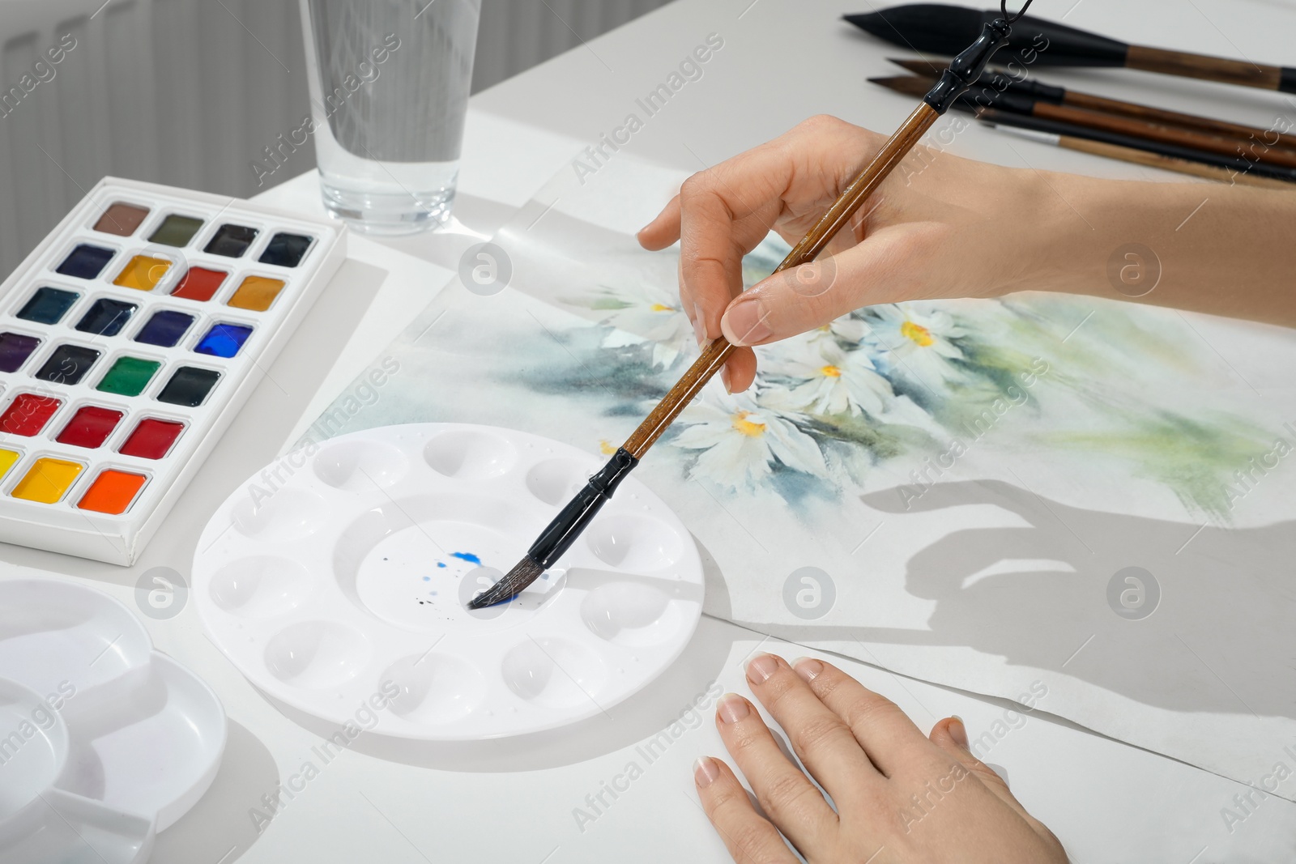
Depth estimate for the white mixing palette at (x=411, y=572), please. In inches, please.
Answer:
23.6 in
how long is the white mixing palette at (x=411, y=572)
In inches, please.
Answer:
6.8 in
